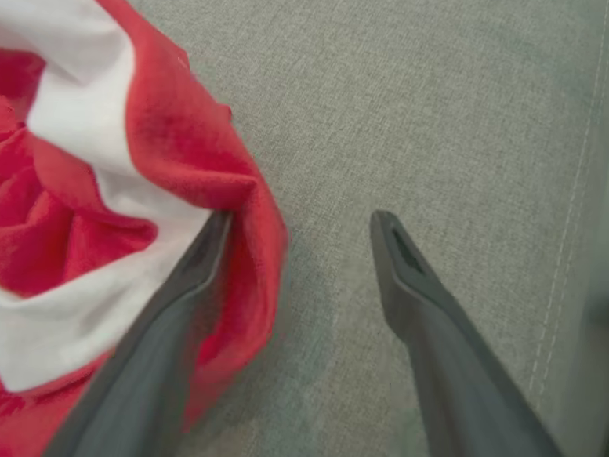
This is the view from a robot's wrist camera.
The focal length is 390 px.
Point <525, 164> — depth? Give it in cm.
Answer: 17.5
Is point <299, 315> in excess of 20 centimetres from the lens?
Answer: No.
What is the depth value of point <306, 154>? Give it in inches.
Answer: 6.7
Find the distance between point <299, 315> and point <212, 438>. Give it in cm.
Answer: 5.0
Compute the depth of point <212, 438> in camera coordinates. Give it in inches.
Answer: 5.2
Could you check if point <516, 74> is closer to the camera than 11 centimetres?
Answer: No.
